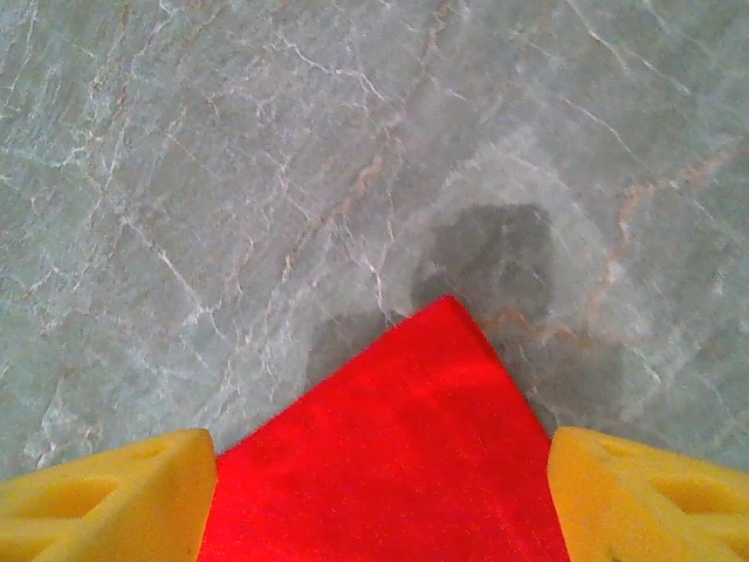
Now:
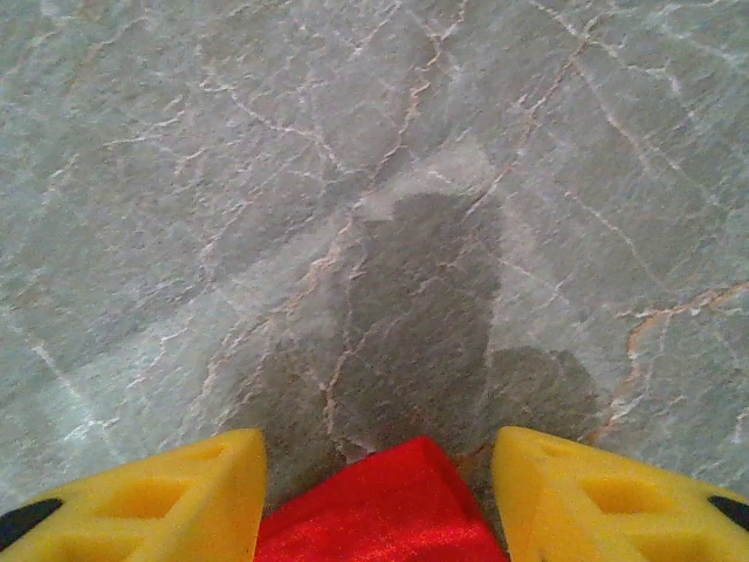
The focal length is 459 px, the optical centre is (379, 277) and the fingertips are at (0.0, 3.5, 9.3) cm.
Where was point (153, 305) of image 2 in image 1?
[244, 215]
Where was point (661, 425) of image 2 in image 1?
[652, 282]
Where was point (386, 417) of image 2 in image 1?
[425, 291]
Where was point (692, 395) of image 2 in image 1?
[678, 256]
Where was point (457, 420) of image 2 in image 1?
[481, 290]
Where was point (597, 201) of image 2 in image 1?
[585, 101]
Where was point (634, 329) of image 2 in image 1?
[624, 204]
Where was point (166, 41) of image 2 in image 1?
[247, 17]
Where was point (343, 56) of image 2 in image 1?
[377, 11]
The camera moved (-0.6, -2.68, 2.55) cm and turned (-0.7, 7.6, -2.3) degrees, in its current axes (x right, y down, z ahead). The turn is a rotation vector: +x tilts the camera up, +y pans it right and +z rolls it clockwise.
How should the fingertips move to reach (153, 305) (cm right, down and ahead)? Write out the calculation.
Same point in image 1: (244, 215)
Lens distortion: small
Corrected for the turn = (244, 215) rotated by (0.7, -7.6, 2.3) degrees = (177, 199)
Disparity in y = 199 - 305 = -106 px
Pixels from centre = 199 - 277 = -78 px
Depth = (focal length * move down - pixels from centre * move ahead) / disparity = (459 * (-2.68) - (-78) * 2.55) / (-106) = (-1230.12 - (-198.9)) / (-106) = -1031.22 / (-106) = 9.7 cm
Right of the camera = (x - centre x) * depth / focal length = (153 - 379) * 9.7 / 459 = -4.8 cm
Down from the camera = (y - centre y) * depth / focal length = (305 - 277) * 9.7 / 459 = 0.6 cm
From the fingertips = (right, down, depth) - fingertips = (-4.8, 0.6, 9.7) - (0.0, 3.5, 9.3) = (-4.8, -2.9, 0.4) cm
Between the fingers? no
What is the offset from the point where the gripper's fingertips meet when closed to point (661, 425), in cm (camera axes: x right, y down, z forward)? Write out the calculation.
Same point in image 1: (652, 282)
Lens distortion: small
Corrected for the turn = (652, 282) rotated by (0.7, -7.6, 2.3) degrees = (575, 285)
Disparity in y = 285 - 425 = -140 px
Pixels from centre = 285 - 277 = 8 px
Depth = (focal length * move down - pixels from centre * move ahead) / disparity = (459 * (-2.68) - 8 * 2.55) / (-140) = (-1230.12 - 20.4) / (-140) = -1250.52 / (-140) = 8.9 cm
Right of the camera = (x - centre x) * depth / focal length = (661 - 379) * 8.9 / 459 = 5.5 cm
Down from the camera = (y - centre y) * depth / focal length = (425 - 277) * 8.9 / 459 = 2.9 cm
From the fingertips = (right, down, depth) - fingertips = (5.5, 2.9, 8.9) - (0.0, 3.5, 9.3) = (5.5, -0.6, -0.4) cm
Between the fingers? no
